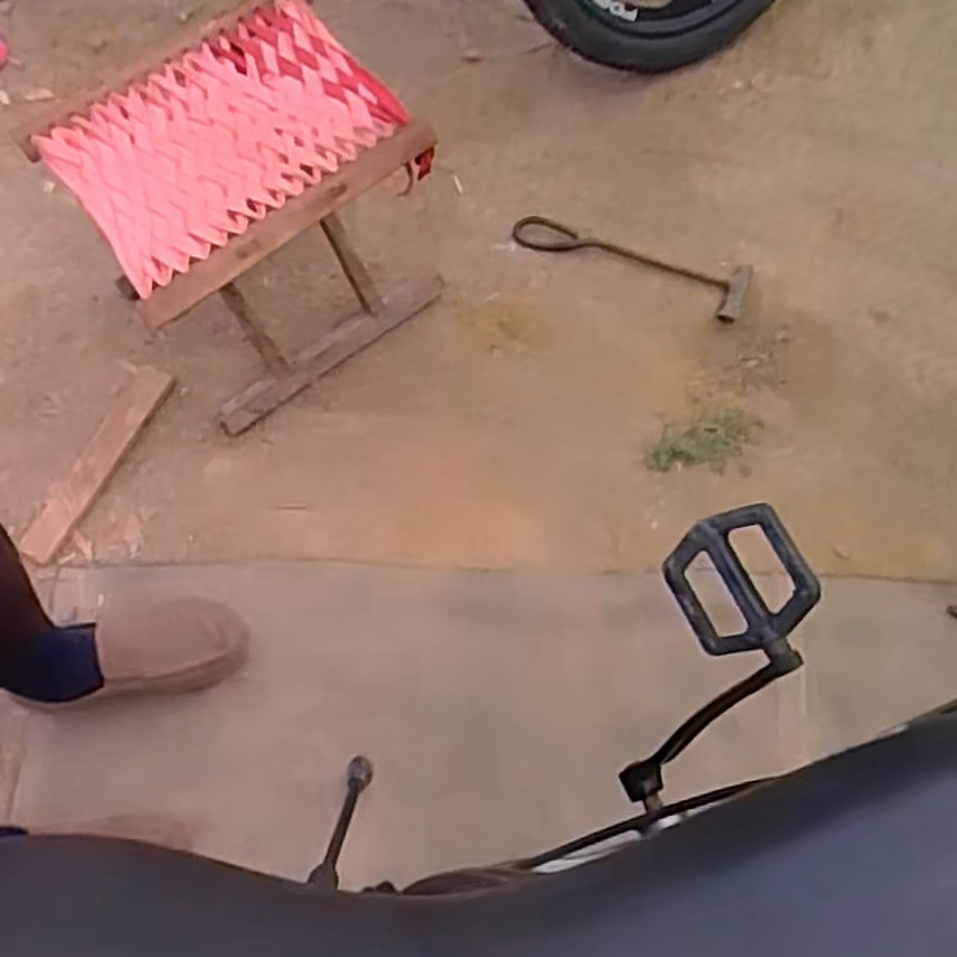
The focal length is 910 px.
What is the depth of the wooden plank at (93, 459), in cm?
105.1
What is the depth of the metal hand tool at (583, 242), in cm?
113.4
